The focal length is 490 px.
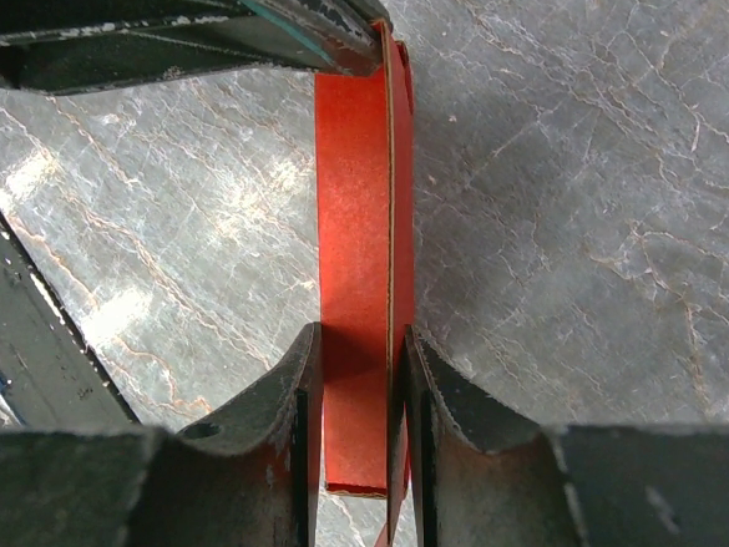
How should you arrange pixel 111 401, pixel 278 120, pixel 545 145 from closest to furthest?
pixel 545 145
pixel 278 120
pixel 111 401

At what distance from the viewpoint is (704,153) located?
18.2 cm

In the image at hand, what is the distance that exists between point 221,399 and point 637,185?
0.698 feet

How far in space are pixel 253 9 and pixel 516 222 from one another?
143 millimetres

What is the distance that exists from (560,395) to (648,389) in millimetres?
35

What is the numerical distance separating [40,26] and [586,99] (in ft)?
0.588

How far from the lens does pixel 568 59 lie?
0.188 metres

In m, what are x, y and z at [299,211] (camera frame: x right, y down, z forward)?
(-0.029, -0.028, 0.222)

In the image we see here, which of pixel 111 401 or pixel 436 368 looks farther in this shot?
pixel 111 401

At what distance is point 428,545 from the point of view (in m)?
0.087

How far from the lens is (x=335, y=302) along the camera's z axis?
13.9cm

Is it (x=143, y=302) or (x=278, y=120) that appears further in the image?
(x=143, y=302)

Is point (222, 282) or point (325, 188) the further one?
point (222, 282)

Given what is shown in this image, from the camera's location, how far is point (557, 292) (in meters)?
0.202

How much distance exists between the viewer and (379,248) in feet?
0.436

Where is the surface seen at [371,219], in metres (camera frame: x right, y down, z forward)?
(0.002, -0.014, 0.132)

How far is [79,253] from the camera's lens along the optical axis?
252mm

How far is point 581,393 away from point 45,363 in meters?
0.274

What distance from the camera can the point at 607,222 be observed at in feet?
0.636

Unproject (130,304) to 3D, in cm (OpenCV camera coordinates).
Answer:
(-12.0, 1.6, 25.0)

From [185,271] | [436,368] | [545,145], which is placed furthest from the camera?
[185,271]

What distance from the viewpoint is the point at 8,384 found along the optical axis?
0.898 feet

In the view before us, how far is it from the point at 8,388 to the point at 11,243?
0.083 meters
